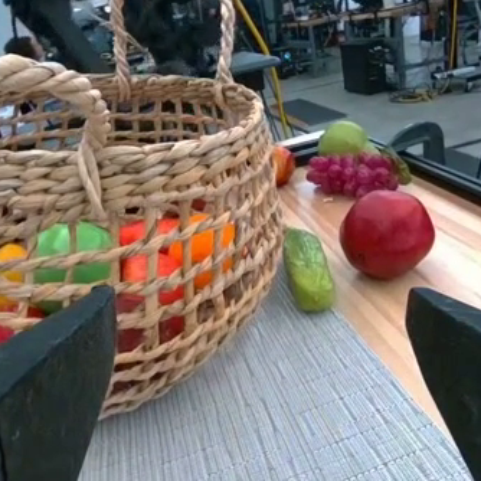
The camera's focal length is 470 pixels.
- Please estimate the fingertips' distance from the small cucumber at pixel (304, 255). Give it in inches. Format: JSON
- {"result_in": 12.4}
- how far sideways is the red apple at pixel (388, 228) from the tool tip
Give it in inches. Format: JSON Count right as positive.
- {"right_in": 5.0}
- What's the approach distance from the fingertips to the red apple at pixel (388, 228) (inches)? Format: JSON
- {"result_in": 11.0}
